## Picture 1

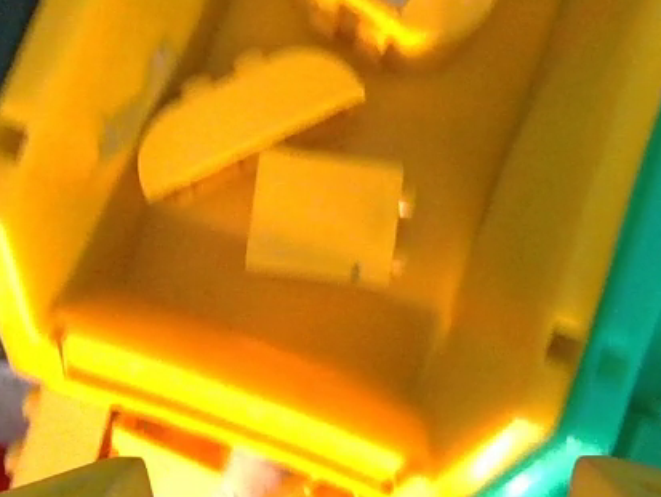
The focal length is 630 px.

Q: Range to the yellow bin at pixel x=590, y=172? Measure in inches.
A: 5.0
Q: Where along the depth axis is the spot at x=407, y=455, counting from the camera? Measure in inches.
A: 6.0
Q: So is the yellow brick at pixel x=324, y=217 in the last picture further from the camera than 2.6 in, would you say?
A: yes
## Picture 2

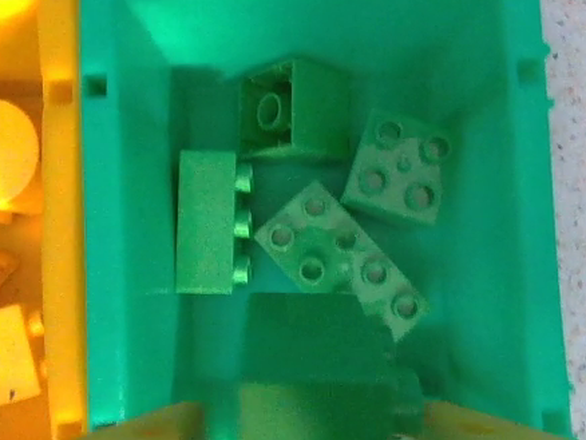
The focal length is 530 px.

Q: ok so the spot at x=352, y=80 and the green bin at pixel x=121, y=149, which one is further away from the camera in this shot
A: spot at x=352, y=80
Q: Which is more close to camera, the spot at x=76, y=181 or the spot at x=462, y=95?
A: spot at x=76, y=181
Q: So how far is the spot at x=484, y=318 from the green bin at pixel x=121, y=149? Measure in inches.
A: 4.5
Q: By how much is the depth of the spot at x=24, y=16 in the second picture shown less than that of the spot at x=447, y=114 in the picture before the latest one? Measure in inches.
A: 2.0
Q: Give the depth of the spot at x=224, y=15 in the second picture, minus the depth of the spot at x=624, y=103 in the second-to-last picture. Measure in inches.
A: 1.1
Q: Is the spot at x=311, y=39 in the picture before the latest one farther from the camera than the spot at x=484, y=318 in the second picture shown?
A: yes
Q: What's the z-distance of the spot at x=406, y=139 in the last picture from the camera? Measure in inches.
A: 6.7
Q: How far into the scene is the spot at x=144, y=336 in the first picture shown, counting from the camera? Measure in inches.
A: 6.2
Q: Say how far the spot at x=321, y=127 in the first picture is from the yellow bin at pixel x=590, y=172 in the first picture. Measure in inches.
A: 3.0
